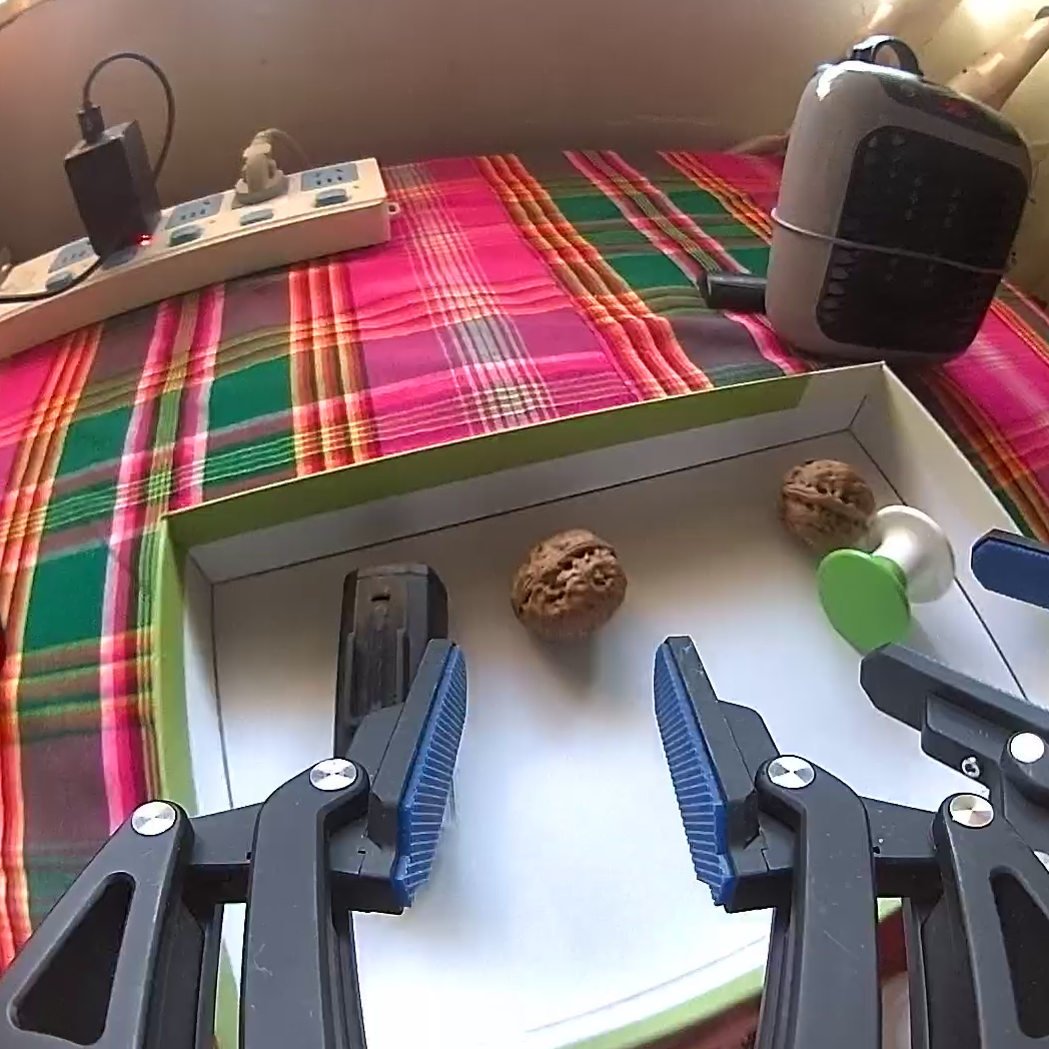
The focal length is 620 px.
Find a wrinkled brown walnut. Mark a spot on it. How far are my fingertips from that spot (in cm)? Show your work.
Where the fingertips would meet: at (556, 658), depth ≈ 13.1 cm
Wrinkled brown walnut: at (571, 579), depth ≈ 15.2 cm
Ahead = object depth − fingertip depth = 15.2 − 13.1 = 2.1 cm
Right of the fingertips ≈ 0.4 cm
Down from the fingertips ≈ -1.5 cm
Total distance = √(ahead² + right² + down²) = √(2.1² + 0.4² + (-1.5)²) = 2.6 cm
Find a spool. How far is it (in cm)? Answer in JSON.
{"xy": [866, 593], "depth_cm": 15.5}
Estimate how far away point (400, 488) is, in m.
0.167
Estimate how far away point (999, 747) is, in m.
0.092
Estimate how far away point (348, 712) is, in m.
0.127
